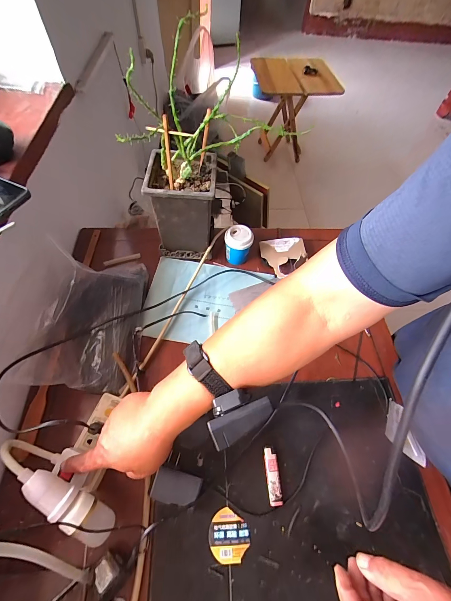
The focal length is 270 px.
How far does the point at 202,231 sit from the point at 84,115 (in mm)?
853

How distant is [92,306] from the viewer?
18.59 inches

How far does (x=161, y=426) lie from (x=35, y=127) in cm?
57.0

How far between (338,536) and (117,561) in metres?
0.298

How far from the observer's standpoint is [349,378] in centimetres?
49.6

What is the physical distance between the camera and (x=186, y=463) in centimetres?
41.0

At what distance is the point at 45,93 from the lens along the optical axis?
55.2cm

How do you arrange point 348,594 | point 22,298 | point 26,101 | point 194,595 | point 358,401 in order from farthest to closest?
point 26,101, point 358,401, point 22,298, point 194,595, point 348,594

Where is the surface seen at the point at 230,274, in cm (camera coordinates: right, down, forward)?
(1.1, -5.7, 57.2)

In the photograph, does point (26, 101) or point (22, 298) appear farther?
point (26, 101)

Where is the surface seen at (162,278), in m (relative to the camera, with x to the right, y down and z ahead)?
(-0.129, -0.046, 0.545)

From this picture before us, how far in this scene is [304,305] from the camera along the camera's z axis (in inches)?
10.28

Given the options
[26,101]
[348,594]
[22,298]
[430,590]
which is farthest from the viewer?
[26,101]

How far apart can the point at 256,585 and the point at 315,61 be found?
2.133m

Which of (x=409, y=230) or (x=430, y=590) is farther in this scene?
(x=430, y=590)

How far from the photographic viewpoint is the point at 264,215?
1.299m

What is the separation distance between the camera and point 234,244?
0.549 m

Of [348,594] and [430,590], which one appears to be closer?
[430,590]

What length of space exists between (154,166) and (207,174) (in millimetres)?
98

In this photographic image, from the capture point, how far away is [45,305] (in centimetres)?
45.2

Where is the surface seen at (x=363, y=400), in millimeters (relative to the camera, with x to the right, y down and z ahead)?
(248, 180, 480)

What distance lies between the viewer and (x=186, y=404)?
0.286 meters

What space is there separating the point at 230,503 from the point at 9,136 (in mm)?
660
